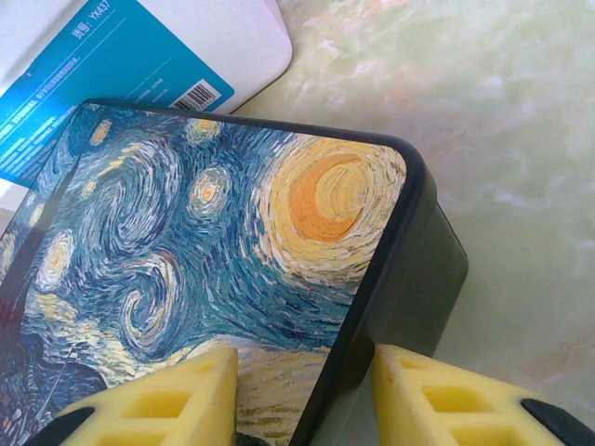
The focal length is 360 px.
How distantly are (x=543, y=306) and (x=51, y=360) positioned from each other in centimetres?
19.2

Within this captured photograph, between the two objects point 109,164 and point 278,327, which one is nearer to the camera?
point 278,327

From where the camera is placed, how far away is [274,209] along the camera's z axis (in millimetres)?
107

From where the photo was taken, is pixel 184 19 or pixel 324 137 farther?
pixel 184 19

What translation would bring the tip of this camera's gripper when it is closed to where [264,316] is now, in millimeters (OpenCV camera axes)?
(-11, -12, 2)

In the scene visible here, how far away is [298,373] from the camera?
0.084 meters

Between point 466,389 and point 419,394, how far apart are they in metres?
0.011

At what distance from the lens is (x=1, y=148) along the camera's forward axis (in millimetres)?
254

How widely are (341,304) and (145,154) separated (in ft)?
0.386

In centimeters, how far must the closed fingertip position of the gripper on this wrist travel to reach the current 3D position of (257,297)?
2.2

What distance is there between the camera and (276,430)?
0.081 meters

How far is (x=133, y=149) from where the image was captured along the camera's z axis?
167mm

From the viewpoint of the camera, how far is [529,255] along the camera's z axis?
0.145m

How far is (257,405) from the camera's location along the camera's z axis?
3.39 inches

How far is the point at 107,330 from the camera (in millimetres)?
129

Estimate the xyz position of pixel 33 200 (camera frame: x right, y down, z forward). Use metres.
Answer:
(-0.156, -0.014, 0.210)

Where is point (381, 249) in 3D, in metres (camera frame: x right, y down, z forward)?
(0.019, 0.006, 0.085)

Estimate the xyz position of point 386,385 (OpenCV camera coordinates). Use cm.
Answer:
(1.9, 3.6, 8.0)

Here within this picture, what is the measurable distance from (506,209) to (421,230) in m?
0.086

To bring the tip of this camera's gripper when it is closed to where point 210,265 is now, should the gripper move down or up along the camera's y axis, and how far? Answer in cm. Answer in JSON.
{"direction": "up", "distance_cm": 2.3}

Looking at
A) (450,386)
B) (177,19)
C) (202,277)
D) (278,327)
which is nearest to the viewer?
(450,386)

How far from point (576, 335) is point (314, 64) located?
0.718 feet

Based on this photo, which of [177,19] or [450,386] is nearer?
[450,386]

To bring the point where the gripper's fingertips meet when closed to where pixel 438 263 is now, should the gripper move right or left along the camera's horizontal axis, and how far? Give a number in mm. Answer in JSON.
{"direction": "right", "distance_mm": 43}

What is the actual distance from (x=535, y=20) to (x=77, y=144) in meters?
0.253

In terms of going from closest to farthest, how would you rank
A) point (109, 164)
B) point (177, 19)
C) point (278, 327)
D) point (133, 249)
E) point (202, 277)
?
point (278, 327) < point (202, 277) < point (133, 249) < point (109, 164) < point (177, 19)

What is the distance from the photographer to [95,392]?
0.413ft
